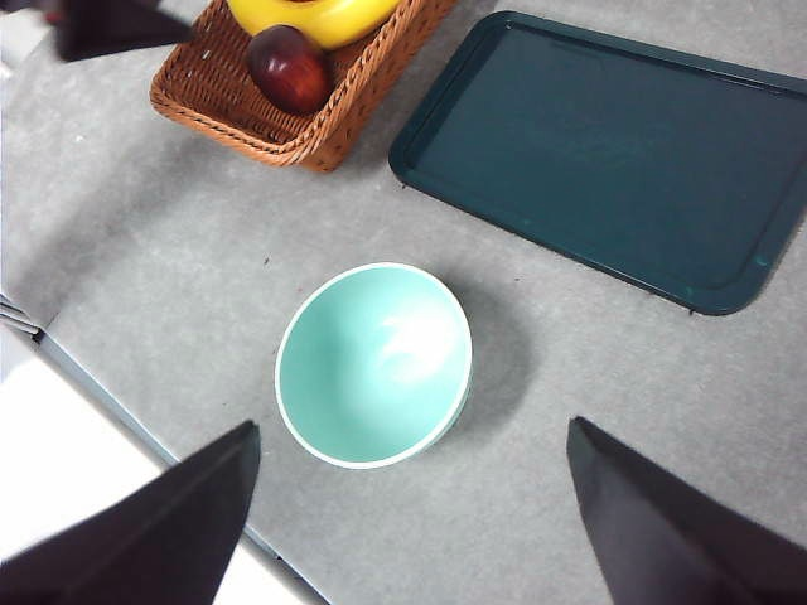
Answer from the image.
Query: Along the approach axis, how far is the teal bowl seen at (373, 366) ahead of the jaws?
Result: The teal bowl seen at (373, 366) is 23.2 cm ahead.
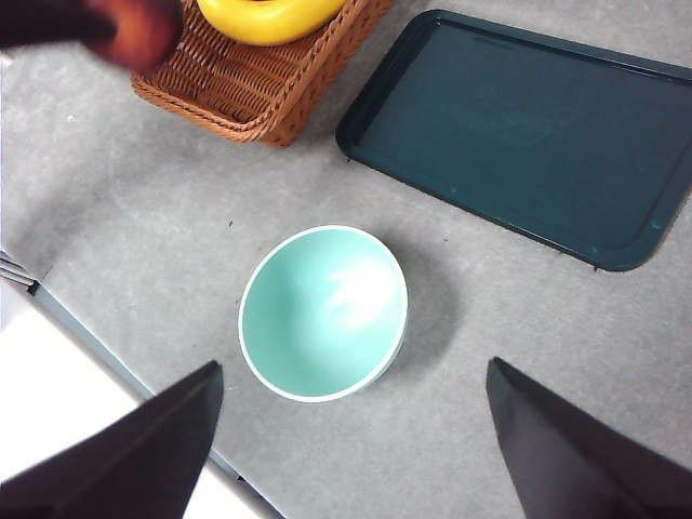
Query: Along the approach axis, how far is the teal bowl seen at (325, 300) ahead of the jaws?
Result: The teal bowl seen at (325, 300) is 23.8 cm ahead.
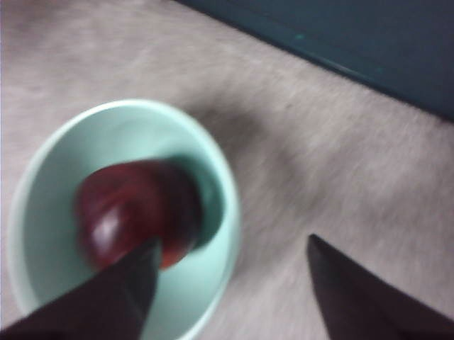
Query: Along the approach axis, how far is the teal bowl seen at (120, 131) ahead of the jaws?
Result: The teal bowl seen at (120, 131) is 6.6 cm ahead.
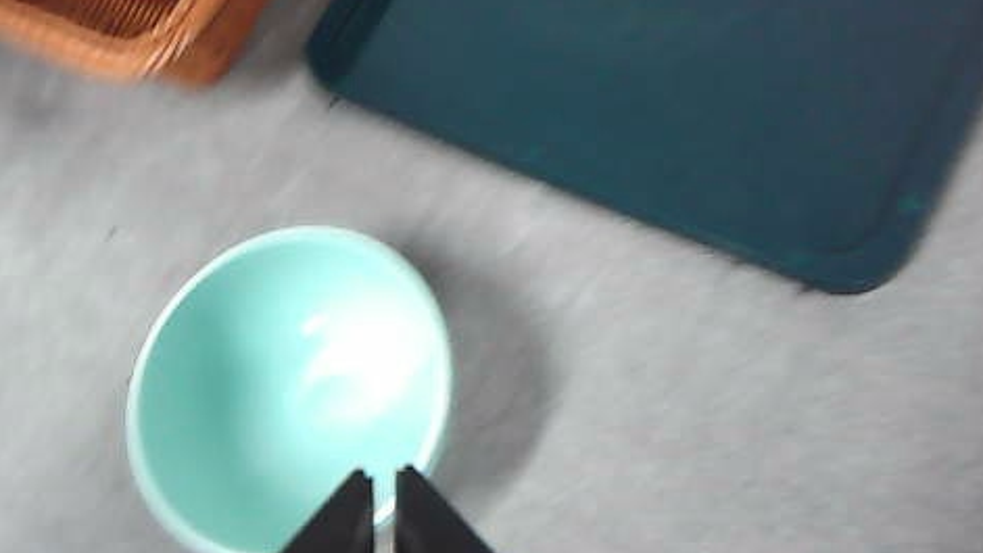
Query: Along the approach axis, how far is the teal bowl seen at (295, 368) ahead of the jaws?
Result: The teal bowl seen at (295, 368) is 23.9 cm ahead.
